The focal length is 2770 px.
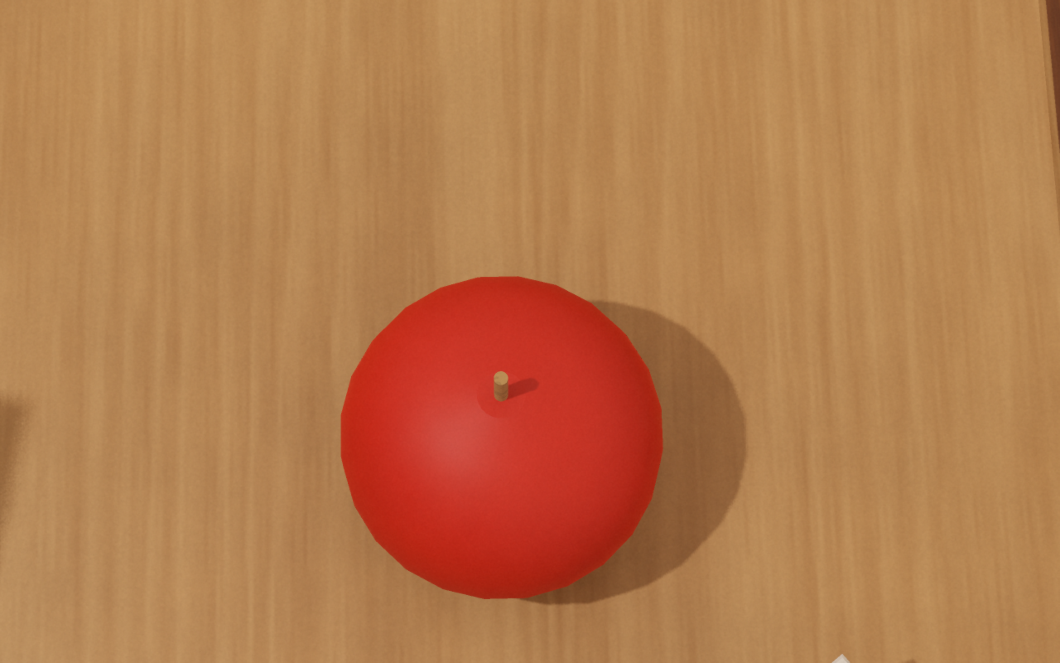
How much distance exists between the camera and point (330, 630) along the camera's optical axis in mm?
540

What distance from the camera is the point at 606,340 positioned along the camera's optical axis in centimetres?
50.9

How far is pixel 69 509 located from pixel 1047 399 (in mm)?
196

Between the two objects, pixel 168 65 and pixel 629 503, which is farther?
pixel 168 65

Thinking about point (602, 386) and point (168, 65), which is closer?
point (602, 386)

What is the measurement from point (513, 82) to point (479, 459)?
111 millimetres

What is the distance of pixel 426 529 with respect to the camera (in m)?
0.501

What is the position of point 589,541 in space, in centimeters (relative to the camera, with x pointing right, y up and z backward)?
(1.1, -3.8, -50.5)

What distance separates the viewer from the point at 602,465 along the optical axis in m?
0.500

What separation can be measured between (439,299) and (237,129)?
0.270 feet

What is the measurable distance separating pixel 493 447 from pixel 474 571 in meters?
0.025

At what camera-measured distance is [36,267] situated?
56.2 cm

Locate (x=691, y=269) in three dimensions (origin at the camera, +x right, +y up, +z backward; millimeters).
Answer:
(33, 13, -563)

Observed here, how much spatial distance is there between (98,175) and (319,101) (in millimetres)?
48

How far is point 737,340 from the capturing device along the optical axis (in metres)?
0.559

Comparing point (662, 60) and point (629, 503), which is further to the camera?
point (662, 60)

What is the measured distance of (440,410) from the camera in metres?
0.497

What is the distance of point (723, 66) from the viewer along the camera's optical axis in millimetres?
577

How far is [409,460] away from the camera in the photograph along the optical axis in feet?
1.633

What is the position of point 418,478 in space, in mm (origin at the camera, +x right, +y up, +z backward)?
(-20, -26, -498)

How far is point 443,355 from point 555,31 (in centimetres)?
10.6
